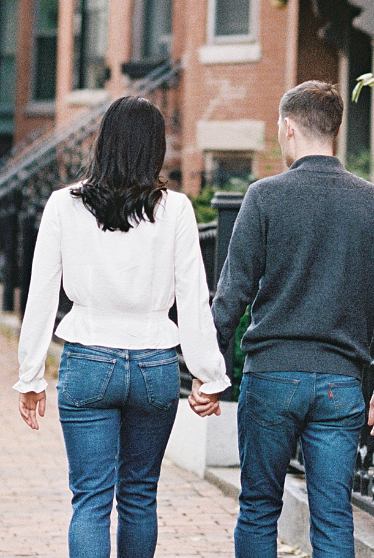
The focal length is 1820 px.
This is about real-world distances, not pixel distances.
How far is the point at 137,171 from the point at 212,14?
14.9 m

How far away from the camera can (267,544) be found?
602 centimetres

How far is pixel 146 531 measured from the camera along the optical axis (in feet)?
20.1

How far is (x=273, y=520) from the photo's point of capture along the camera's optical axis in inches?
238

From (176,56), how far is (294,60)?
296 centimetres

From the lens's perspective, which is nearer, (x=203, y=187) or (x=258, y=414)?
(x=258, y=414)

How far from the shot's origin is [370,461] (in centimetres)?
783

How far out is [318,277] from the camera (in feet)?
19.3

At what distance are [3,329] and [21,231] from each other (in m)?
1.14

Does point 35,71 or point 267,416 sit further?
point 35,71

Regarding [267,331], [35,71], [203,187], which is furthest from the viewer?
[35,71]

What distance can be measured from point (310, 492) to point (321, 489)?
0.05 meters

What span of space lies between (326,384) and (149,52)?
1769 cm

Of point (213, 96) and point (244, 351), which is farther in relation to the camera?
point (213, 96)

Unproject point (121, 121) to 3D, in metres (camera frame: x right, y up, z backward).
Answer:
(-0.21, 0.51, -5.95)

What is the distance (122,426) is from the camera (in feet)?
19.9

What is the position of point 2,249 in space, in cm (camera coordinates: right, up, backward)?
(-223, 36, -2207)

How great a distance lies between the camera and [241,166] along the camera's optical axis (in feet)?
67.4

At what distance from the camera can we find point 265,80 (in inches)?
787

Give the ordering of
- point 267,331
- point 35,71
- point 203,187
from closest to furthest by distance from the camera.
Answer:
point 267,331 < point 203,187 < point 35,71

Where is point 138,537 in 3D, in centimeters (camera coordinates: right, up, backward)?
(-16, -86, -611)

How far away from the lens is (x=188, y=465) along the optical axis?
10990 mm

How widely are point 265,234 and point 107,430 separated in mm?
821
